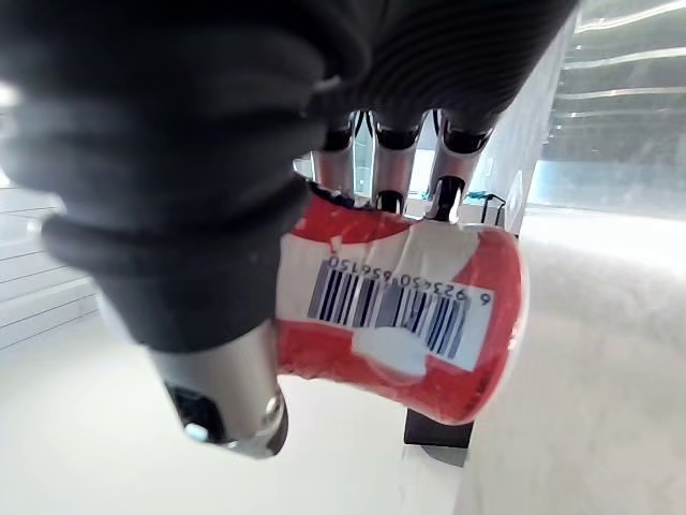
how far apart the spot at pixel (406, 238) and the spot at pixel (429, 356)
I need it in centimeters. 3.4 cm
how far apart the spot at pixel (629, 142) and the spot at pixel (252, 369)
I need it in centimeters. 38.9 cm
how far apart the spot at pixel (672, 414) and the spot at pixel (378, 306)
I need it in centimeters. 19.8 cm
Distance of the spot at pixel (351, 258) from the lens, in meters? 0.095 m
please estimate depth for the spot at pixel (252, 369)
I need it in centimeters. 7.1 cm
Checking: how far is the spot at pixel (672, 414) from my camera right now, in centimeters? 17.1 cm
